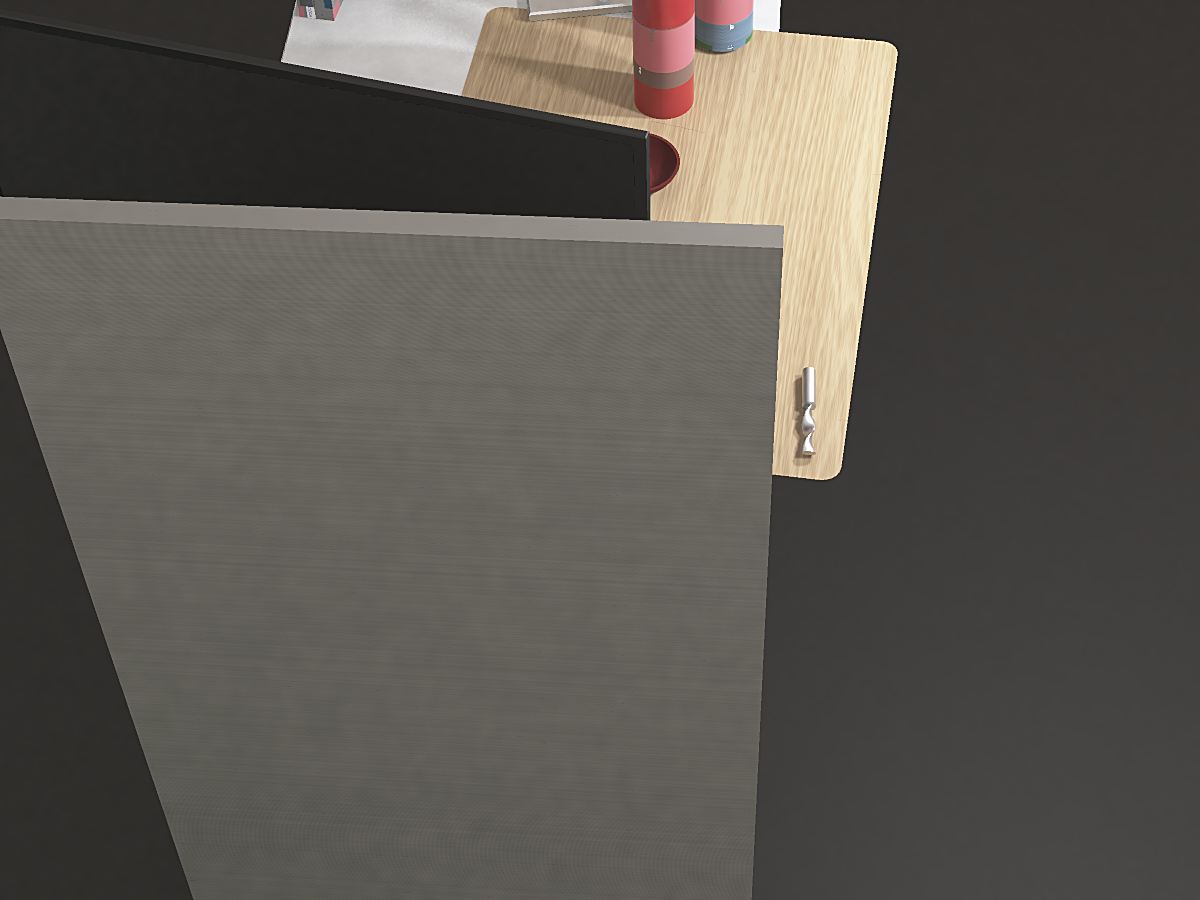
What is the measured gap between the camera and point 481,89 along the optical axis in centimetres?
231.6

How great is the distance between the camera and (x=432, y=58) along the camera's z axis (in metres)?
2.349

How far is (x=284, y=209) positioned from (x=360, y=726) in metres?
0.586

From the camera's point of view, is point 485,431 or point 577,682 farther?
point 577,682

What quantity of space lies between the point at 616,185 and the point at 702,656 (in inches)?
15.86

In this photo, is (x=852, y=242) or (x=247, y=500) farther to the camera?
(x=852, y=242)

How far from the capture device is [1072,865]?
257.2 cm

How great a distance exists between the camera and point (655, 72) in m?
2.235

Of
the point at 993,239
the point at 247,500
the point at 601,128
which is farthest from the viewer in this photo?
the point at 993,239

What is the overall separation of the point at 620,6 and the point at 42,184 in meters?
0.781

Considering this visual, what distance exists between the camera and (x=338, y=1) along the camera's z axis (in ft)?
7.855

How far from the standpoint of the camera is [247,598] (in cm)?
178.7

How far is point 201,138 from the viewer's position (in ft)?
5.568

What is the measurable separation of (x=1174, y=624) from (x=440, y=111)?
4.889 feet

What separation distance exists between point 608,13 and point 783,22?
116.2 centimetres

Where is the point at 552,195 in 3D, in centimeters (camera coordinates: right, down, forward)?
(-3.4, -18.0, 163.1)

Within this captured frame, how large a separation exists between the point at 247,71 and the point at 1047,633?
1471 mm

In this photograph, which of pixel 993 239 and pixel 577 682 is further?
pixel 993 239

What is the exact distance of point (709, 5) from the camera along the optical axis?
2.291 metres

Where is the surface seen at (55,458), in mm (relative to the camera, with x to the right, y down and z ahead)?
(-395, 6, 1669)

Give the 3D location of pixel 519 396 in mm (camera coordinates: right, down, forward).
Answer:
(-55, -37, 1574)

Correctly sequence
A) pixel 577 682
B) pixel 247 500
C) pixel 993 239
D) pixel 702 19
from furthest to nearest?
pixel 993 239 → pixel 702 19 → pixel 577 682 → pixel 247 500

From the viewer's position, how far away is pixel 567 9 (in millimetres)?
2374
